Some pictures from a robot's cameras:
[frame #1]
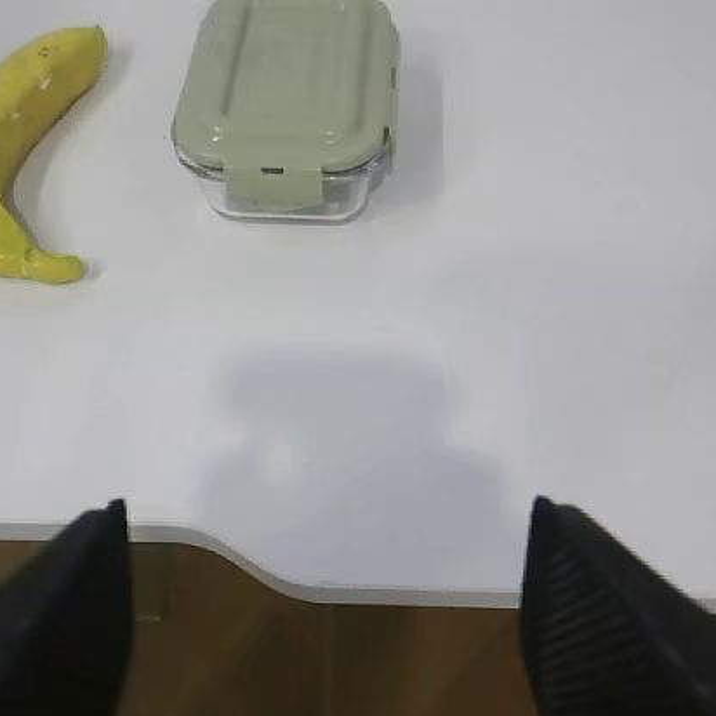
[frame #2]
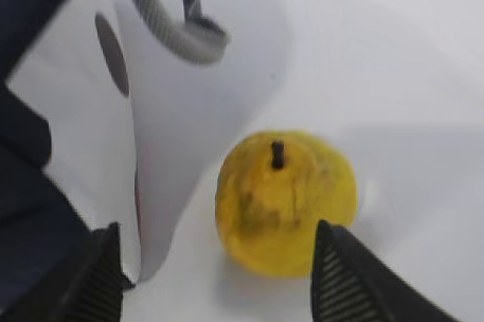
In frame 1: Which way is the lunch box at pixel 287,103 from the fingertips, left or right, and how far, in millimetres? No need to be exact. 12 mm to the left, more or less.
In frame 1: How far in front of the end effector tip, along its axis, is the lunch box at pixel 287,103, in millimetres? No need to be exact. 326 mm forward.
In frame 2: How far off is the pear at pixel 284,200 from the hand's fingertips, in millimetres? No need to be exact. Something like 95 mm.
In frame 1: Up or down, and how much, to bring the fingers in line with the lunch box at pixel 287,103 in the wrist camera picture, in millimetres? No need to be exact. Shift 27 mm up to line up.
